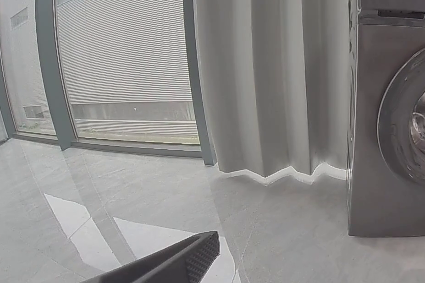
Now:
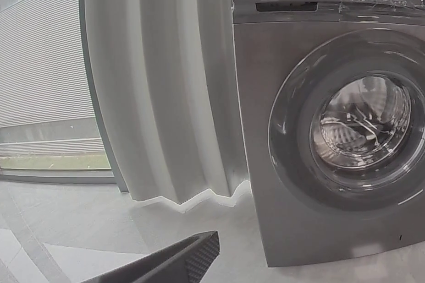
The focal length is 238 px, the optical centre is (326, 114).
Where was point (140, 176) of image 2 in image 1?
[230, 149]
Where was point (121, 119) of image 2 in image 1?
[220, 99]
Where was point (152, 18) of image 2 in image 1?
[258, 13]
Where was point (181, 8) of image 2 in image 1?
[284, 6]
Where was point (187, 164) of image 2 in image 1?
[276, 142]
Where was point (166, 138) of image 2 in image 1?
[262, 118]
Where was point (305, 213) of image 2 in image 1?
[392, 187]
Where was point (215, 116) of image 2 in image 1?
[308, 101]
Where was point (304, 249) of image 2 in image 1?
[384, 221]
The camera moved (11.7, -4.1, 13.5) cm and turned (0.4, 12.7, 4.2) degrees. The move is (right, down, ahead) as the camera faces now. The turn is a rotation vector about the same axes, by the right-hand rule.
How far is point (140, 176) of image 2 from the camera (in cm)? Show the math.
Same point in image 1: (230, 149)
Lens distortion: too large to triangulate
Depth: about 88.3 cm
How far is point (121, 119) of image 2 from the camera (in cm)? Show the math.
Same point in image 1: (220, 99)
Lens distortion: too large to triangulate
Depth: about 79.3 cm
